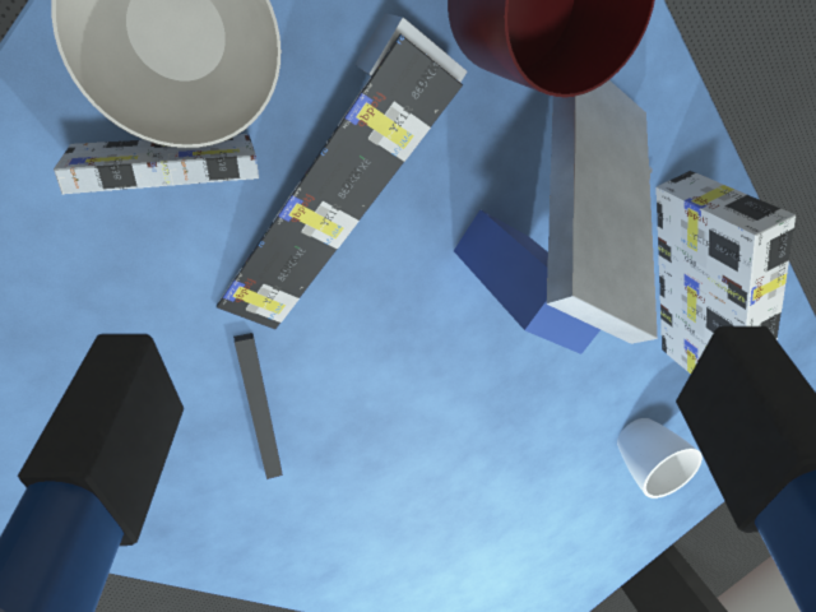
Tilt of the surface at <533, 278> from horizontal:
90°
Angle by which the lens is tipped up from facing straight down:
37°
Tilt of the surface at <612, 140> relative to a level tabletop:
46°
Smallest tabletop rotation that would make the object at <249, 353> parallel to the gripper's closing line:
89°
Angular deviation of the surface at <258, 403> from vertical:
90°
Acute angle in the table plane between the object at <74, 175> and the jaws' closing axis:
1°
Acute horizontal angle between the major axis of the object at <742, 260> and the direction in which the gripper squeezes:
71°
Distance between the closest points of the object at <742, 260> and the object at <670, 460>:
0.094 m
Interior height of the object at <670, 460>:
0.061 m
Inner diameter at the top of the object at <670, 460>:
0.072 m
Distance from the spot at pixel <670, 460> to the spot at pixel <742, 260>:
0.340 m
